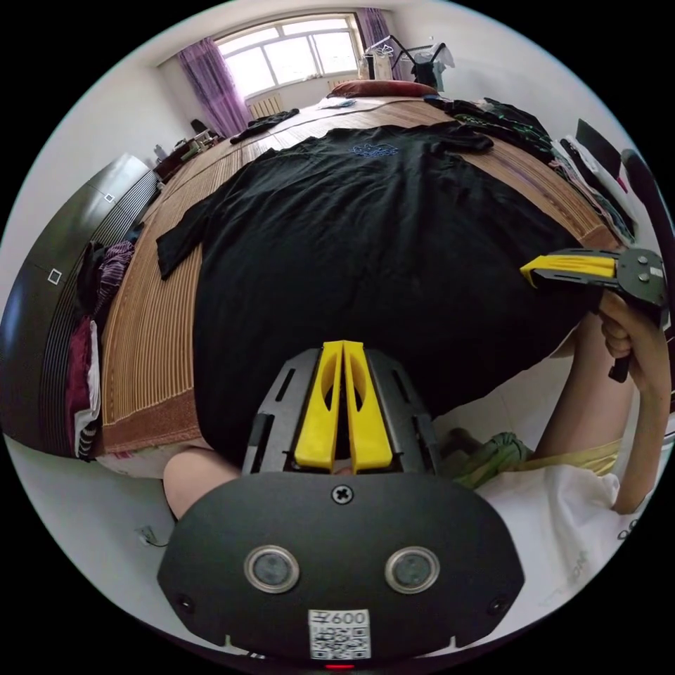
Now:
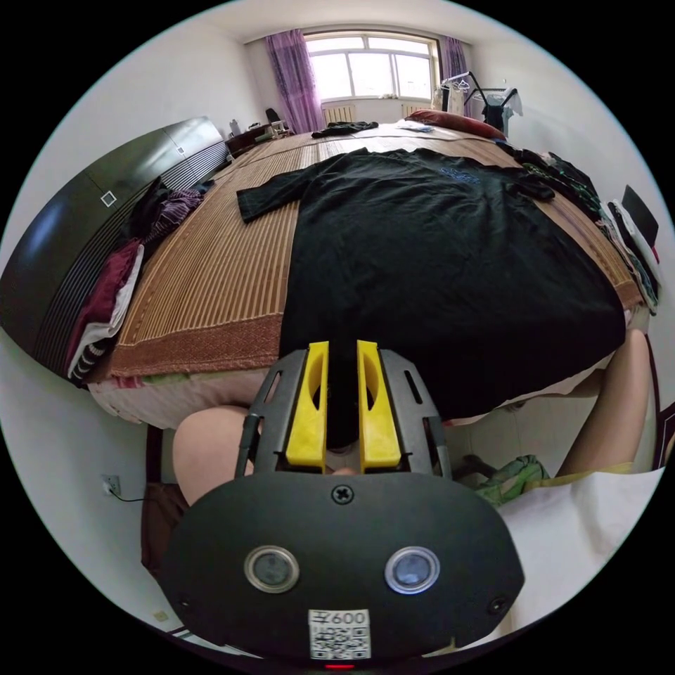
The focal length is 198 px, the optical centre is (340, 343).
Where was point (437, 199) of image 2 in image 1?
[336, 196]
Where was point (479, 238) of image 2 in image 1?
[382, 236]
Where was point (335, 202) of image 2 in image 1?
[232, 236]
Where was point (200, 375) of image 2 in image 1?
[163, 446]
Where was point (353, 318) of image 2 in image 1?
[245, 384]
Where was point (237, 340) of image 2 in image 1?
[175, 415]
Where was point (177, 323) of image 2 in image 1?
[135, 401]
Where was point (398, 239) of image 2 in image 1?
[285, 272]
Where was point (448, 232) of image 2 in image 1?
[342, 242]
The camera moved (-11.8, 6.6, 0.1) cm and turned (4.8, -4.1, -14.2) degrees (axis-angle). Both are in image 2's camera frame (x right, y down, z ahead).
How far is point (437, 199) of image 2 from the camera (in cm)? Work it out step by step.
Same point in image 1: (336, 196)
Lens distortion: too large to triangulate
Estimated depth ≈ 30.4 cm
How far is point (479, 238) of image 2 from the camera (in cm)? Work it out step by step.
Same point in image 1: (382, 236)
Lens distortion: too large to triangulate
Estimated depth ≈ 24.3 cm
